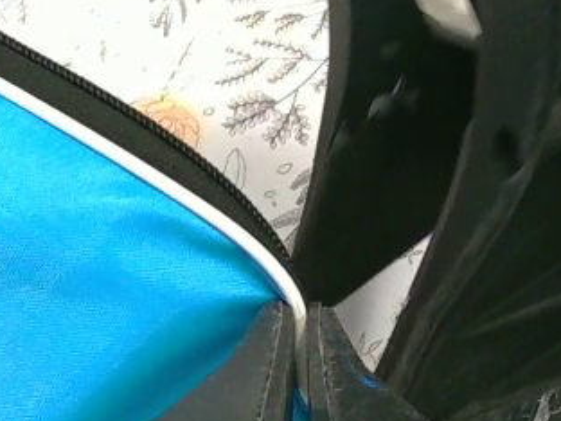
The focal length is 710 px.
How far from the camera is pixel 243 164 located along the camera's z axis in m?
0.27

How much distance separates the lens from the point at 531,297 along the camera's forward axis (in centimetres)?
14.4

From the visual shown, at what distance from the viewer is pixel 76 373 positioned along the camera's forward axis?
0.459 feet

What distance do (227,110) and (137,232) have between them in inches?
5.99

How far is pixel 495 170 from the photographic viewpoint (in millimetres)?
126

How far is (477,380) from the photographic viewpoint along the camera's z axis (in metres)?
0.15

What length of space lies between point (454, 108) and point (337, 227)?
0.05 m

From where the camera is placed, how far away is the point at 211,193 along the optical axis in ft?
0.44

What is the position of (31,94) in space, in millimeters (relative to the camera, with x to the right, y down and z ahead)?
(-44, -21, 128)

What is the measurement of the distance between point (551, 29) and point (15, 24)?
0.22m

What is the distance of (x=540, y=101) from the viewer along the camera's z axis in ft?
0.37

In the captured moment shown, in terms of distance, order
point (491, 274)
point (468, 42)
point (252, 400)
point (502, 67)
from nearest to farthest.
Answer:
point (252, 400) < point (502, 67) < point (491, 274) < point (468, 42)

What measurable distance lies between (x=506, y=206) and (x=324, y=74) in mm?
185

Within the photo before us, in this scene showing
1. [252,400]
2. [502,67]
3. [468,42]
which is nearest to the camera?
[252,400]

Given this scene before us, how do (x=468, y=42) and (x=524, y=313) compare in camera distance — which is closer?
(x=524, y=313)

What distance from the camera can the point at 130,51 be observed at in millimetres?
277

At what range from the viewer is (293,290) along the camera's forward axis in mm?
137

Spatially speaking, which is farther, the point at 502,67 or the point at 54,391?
the point at 54,391

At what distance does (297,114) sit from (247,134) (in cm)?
2.4

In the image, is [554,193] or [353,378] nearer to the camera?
[353,378]

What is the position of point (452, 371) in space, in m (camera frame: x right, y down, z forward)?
(0.037, 0.035, 0.149)

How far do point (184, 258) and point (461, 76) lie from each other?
104 mm

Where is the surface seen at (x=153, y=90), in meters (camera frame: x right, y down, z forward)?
(-0.048, -0.046, 0.274)
